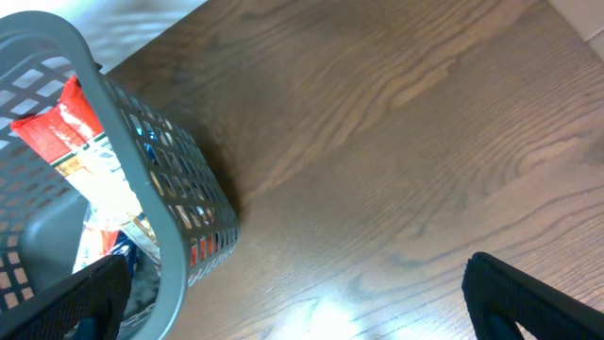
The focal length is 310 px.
- Along the viewing direction, how far away is the spot at (246, 187) in mm? Reply in plain English.
- 500 mm.
- What's the distance from my viewpoint to the spot at (461, 164) in mm? Reply in plain English.
- Approximately 450 mm.
- Find the depth of the spot at (135, 21). Measure in mm. Reply in plain English.
- 511 mm.
- Of the two, the spot at (329, 197) and the spot at (42, 134), which is closest to the camera? Reply in plain English.
- The spot at (42, 134).
- Compute the depth of the spot at (445, 98) in camera coordinates. Measure in mm. Reply in plain English.
- I'd estimate 463 mm.
